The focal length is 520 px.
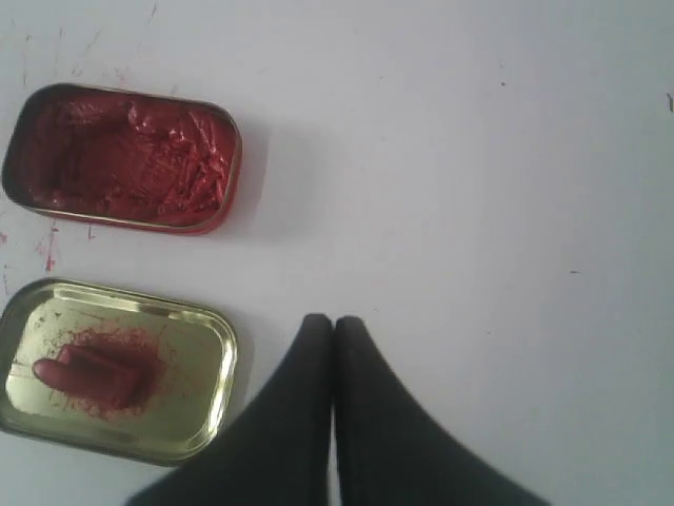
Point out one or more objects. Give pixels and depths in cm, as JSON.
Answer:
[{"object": "tin", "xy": [127, 158], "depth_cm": 32.5}, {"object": "lid", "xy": [201, 405], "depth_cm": 29.0}, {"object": "stamp", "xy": [90, 373], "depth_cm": 29.0}]

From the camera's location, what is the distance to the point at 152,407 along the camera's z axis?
11.37 inches

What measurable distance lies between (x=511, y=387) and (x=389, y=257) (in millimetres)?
102

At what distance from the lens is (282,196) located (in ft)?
1.077

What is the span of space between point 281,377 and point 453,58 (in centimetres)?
32.0

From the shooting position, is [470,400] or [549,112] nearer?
[470,400]

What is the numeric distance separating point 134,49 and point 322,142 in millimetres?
144

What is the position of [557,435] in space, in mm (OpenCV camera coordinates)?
(125, 115, 296)

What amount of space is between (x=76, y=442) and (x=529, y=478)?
0.815 feet

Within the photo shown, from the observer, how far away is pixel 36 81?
343mm

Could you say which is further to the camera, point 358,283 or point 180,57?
point 180,57

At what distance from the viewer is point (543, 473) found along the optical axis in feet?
0.953

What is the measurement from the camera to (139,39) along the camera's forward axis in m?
0.355

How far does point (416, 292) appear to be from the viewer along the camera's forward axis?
315 mm

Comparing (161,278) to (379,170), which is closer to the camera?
(161,278)

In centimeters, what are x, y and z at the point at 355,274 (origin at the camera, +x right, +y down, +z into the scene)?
(1.2, 2.6, 31.6)

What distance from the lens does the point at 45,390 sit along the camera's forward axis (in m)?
0.290

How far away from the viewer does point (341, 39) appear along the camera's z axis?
1.185ft
